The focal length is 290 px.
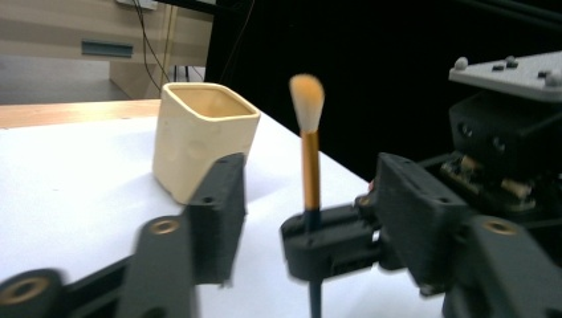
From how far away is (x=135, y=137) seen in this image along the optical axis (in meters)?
0.382

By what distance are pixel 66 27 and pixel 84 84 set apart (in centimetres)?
67.0

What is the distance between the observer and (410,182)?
0.288 ft

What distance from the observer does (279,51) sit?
121.4 cm

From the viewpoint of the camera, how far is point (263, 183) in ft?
1.258

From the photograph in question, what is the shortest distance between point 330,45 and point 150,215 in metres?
0.972

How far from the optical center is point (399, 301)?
28.4 cm

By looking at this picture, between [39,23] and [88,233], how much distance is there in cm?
125.1

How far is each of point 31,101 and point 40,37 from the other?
0.447 meters

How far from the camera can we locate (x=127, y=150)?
0.352 m

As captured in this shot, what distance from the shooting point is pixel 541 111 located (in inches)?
4.70

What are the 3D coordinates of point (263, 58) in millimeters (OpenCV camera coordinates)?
(-81, -445, 1274)

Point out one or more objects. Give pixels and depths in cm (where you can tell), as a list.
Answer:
- brush (310, 172)
- cup (199, 135): 25.7 cm

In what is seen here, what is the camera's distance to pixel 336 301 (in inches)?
10.34

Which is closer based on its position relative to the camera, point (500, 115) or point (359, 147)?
point (500, 115)

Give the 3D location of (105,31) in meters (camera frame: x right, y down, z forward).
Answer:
(-0.757, -0.552, 1.228)

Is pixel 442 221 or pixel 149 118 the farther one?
pixel 149 118

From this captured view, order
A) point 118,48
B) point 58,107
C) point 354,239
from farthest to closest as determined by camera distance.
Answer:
point 118,48 > point 58,107 > point 354,239
